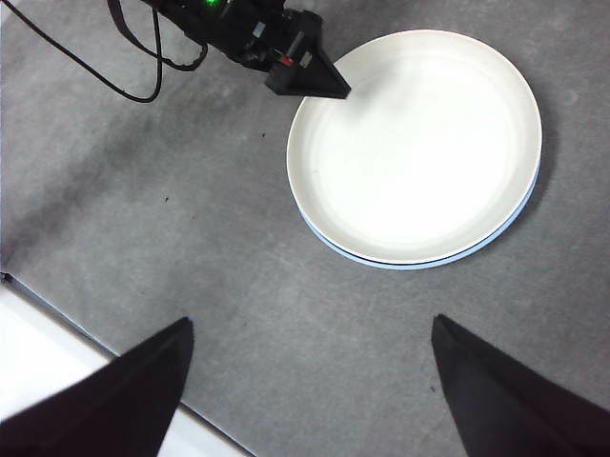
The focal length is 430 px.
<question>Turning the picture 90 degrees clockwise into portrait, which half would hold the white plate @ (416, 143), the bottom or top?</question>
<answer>Bottom</answer>
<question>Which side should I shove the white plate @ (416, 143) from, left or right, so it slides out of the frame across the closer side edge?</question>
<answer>Left</answer>
